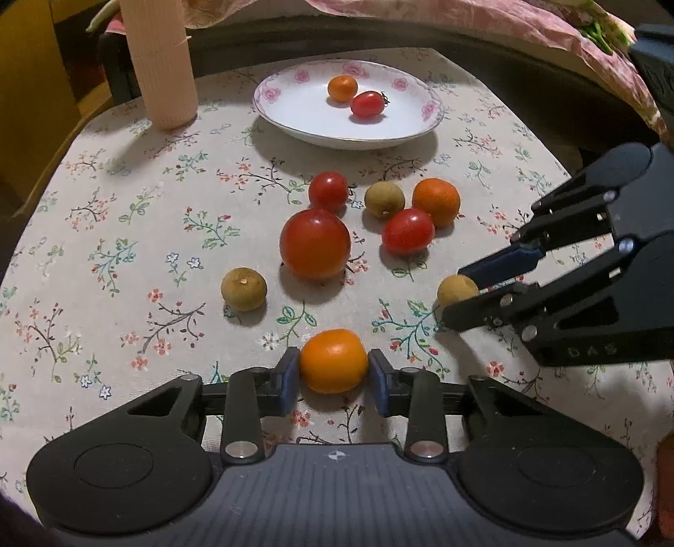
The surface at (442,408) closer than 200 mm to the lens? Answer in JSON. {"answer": true}
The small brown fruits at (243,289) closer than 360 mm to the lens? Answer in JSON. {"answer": true}
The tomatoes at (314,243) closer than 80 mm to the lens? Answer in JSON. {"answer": false}
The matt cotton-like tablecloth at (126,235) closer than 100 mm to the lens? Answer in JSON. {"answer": false}
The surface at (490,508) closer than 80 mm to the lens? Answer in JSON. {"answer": true}
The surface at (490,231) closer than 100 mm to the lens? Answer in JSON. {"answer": false}
